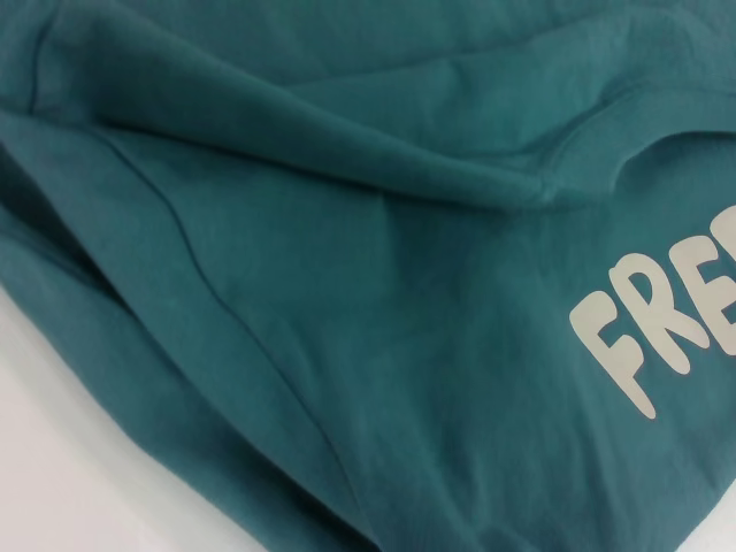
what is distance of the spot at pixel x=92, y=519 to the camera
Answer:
The spot at pixel x=92, y=519 sits about 17.6cm away.
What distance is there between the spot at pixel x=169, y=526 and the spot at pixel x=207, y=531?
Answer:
roughly 1.0cm
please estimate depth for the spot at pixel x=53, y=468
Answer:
17.6cm, roughly.
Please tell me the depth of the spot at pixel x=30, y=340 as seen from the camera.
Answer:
I'd say 18.4cm.
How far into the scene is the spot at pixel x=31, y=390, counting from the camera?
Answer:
I'd estimate 18.1cm.
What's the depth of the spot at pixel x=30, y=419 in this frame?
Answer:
The spot at pixel x=30, y=419 sits about 17.8cm away.
